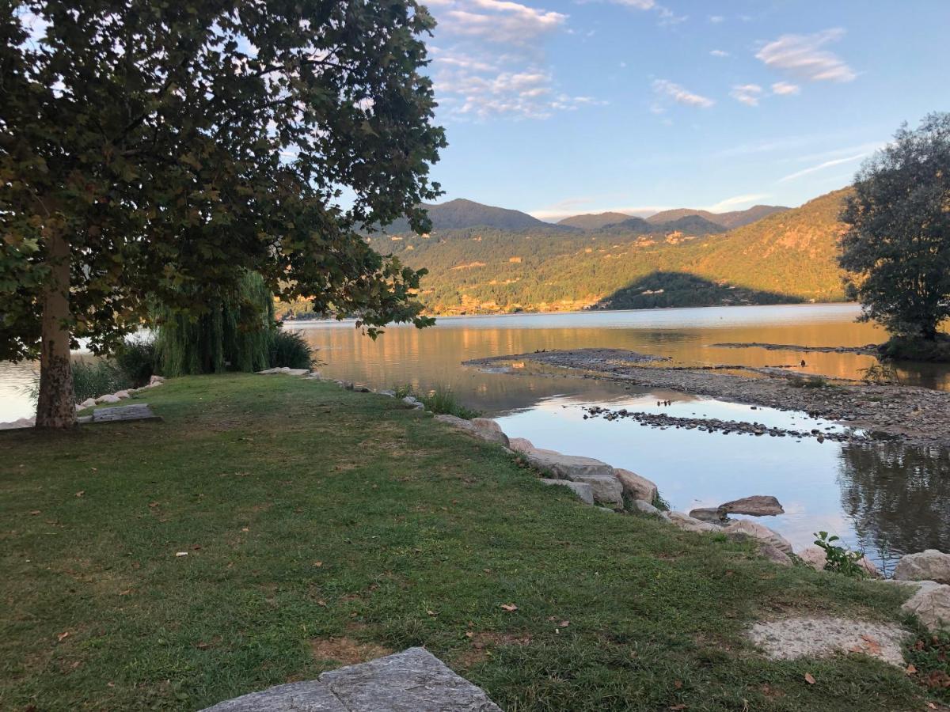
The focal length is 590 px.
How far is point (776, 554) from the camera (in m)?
5.52
